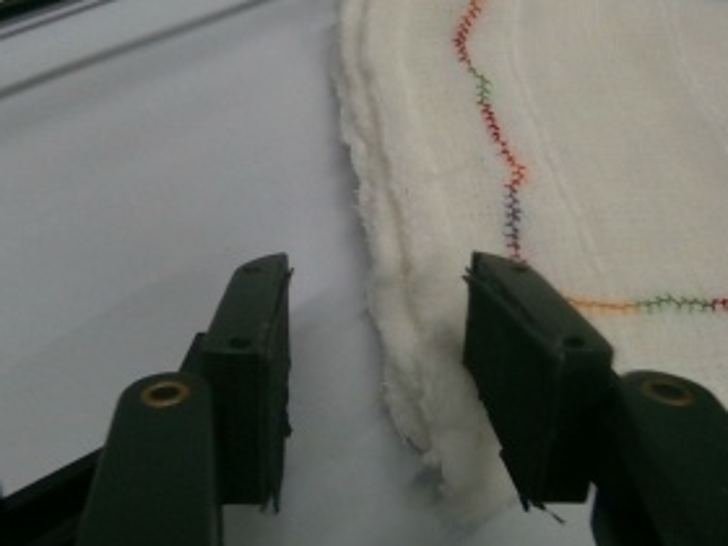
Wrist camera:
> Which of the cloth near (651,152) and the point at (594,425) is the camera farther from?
The cloth near (651,152)
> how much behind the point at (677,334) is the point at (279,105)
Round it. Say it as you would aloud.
Three centimetres
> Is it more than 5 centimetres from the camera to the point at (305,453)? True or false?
True
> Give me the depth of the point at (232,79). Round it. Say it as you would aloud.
Fifteen centimetres
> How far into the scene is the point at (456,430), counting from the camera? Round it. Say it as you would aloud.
Ten centimetres
